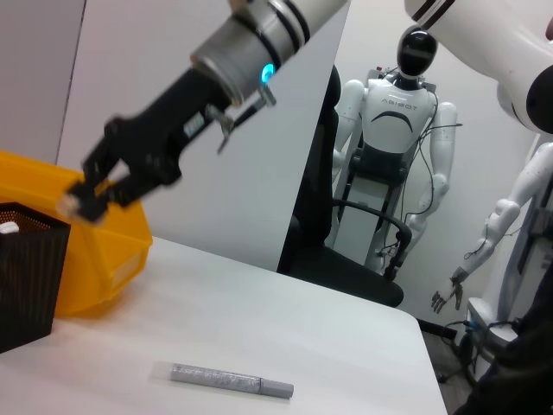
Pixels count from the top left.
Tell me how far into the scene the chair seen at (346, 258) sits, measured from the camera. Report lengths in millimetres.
2181mm or so.
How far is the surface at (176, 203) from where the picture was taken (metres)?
About 0.898m from the camera.
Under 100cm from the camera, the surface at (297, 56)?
yep
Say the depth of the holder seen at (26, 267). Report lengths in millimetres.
443mm, roughly.
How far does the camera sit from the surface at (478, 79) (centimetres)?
That's 265.3cm.
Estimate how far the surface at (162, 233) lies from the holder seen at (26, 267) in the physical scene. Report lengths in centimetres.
The distance is about 47.0cm.
